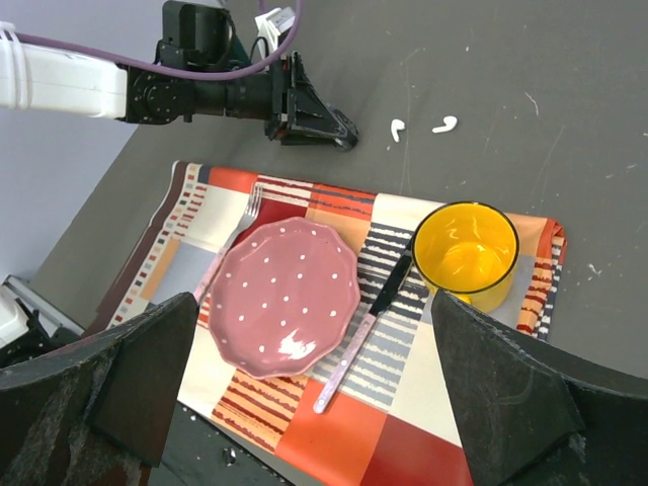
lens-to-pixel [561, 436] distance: 0.07 metres
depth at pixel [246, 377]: 0.46 metres
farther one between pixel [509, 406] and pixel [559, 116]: pixel [559, 116]
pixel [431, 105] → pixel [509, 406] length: 0.51 metres
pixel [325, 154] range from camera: 0.56 metres
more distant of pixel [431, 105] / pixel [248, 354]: pixel [431, 105]
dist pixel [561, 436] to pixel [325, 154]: 0.52 metres
